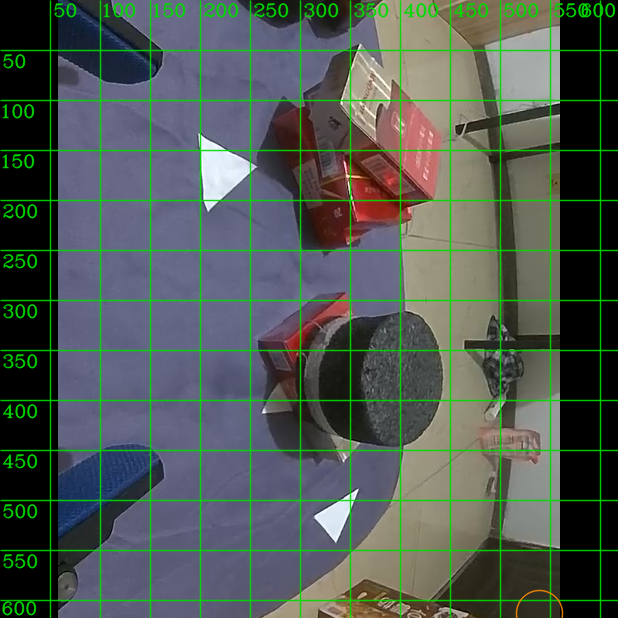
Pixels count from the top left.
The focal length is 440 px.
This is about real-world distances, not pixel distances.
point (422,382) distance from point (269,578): 163 millimetres
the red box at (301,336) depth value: 244 millimetres
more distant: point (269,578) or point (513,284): point (513,284)
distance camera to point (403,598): 1062 millimetres
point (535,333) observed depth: 1794 millimetres
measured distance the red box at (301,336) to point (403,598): 1190 millimetres
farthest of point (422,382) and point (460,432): point (460,432)
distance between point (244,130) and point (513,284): 1866 millimetres
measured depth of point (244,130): 251 millimetres
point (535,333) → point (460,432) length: 577 millimetres
